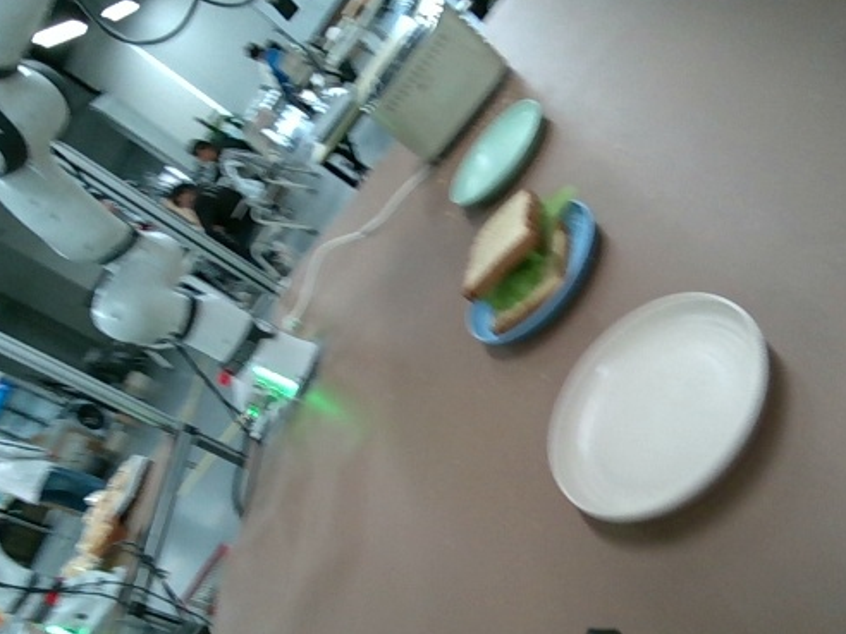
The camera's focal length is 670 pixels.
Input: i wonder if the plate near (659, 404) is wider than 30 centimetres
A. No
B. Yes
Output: A. No
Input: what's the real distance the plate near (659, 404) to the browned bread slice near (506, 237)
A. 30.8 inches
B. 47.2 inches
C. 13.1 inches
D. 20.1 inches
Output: C. 13.1 inches
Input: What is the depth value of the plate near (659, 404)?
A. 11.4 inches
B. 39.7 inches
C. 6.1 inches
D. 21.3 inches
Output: D. 21.3 inches
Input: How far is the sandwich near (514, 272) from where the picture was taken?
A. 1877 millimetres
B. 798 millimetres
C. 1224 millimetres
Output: B. 798 millimetres
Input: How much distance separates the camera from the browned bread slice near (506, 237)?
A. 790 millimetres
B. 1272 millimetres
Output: A. 790 millimetres
